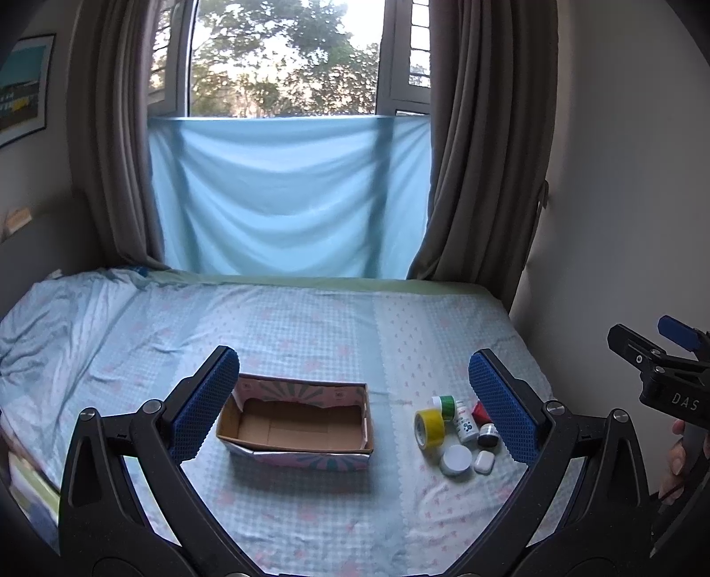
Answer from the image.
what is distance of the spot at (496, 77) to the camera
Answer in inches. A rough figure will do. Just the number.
25
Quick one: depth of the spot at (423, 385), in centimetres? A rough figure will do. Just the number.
65
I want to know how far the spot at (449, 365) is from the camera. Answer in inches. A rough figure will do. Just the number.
28
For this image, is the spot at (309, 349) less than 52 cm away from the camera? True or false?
False.
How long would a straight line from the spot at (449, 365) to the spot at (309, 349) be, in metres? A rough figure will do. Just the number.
0.40
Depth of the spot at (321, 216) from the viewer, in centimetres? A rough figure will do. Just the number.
112
